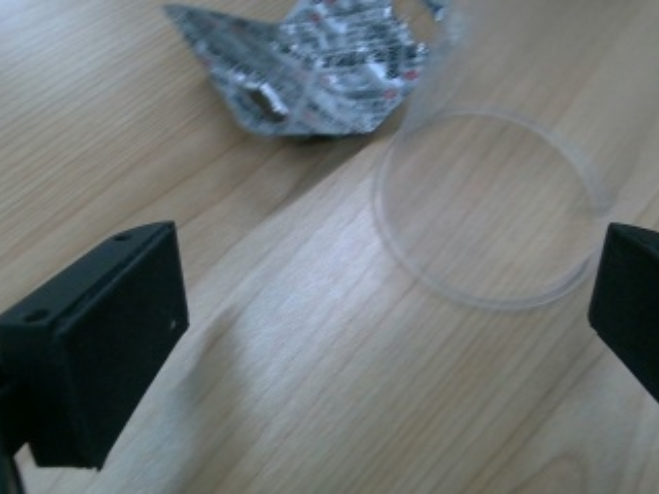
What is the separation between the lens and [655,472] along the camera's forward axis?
0.331ft

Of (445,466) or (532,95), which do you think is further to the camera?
(532,95)

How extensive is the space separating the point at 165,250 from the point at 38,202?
7.2cm

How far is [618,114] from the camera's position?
147 mm

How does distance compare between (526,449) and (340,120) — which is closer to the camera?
(526,449)

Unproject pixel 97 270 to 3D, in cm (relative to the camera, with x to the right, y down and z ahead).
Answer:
(-3.7, 0.4, 7.4)

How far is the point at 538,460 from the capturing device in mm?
103

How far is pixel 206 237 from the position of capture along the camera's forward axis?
12.9 centimetres

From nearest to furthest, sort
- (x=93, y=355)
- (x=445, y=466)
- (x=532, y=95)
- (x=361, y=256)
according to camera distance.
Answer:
(x=93, y=355) → (x=445, y=466) → (x=361, y=256) → (x=532, y=95)

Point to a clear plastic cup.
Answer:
[499,194]

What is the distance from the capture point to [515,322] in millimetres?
117

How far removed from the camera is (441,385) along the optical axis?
11.0 centimetres

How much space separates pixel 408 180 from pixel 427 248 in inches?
0.92

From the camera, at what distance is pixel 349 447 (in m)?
0.105

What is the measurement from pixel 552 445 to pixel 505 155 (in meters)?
0.086

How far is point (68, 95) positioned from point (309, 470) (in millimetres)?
138

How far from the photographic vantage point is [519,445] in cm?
10.4

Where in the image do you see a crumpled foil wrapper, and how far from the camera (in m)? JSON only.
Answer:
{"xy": [309, 66], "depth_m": 0.149}

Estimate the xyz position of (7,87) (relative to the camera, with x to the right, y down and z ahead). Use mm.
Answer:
(-106, -53, 154)
